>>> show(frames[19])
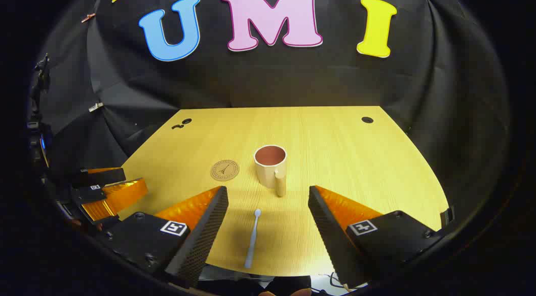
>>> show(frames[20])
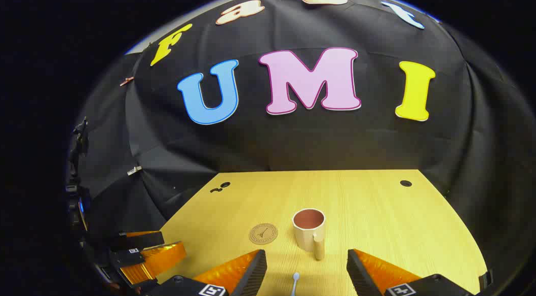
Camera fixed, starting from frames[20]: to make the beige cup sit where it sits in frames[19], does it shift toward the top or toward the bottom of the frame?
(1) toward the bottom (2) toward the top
(2) toward the top
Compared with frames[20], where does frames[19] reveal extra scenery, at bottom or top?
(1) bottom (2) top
(1) bottom
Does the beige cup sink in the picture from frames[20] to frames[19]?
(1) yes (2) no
(2) no
